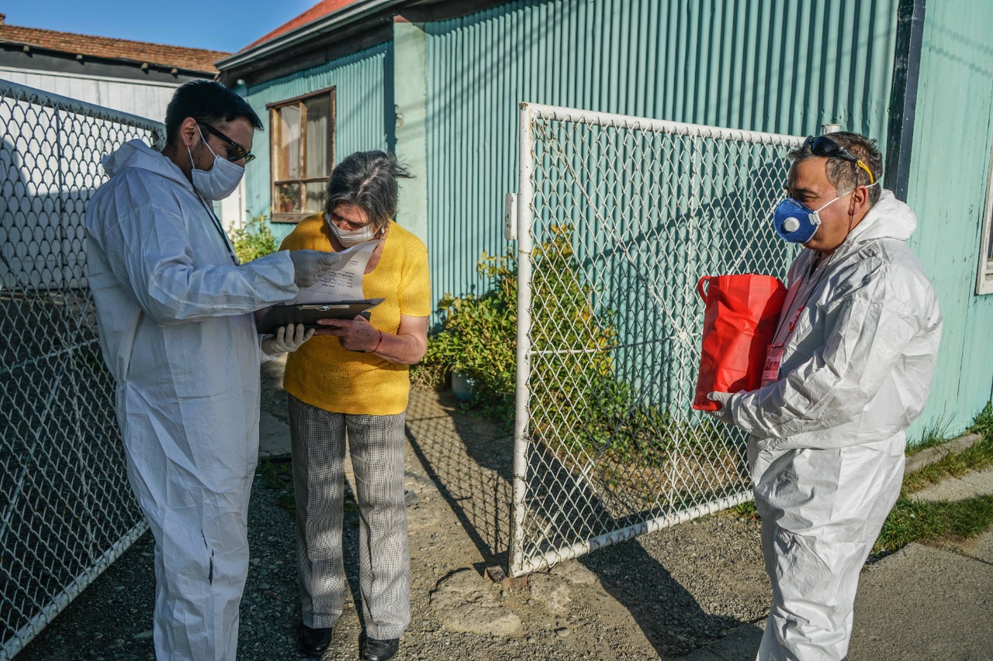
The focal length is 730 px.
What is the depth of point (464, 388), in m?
6.586
